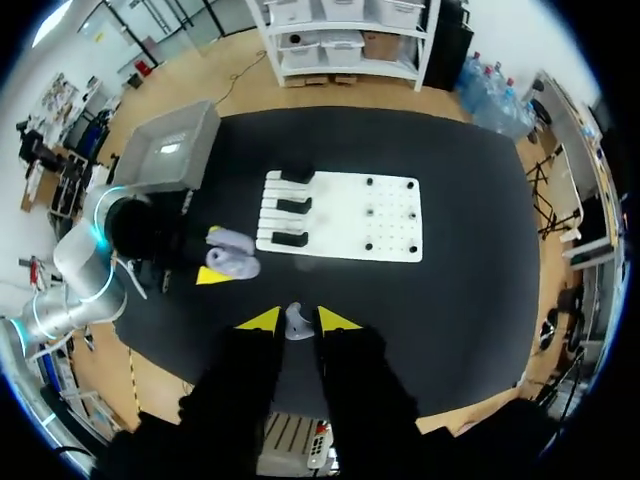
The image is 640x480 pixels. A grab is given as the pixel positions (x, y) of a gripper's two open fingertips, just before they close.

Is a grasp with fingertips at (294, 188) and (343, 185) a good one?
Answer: No

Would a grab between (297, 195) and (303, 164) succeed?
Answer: Yes

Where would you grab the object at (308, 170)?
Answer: [[276, 181], [323, 175]]

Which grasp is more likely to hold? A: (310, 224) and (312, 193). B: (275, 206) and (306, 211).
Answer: A

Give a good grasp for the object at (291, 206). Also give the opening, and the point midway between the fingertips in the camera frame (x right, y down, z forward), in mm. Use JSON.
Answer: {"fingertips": [[295, 220], [297, 198]], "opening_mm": 40, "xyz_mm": [-20, -43, 373]}

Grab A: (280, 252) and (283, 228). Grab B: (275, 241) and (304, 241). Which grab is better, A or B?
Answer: A

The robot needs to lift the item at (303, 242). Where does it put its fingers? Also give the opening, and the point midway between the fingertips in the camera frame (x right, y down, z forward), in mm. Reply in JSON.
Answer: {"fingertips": [[291, 253], [294, 230]], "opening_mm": 41, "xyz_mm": [-24, 14, 364]}

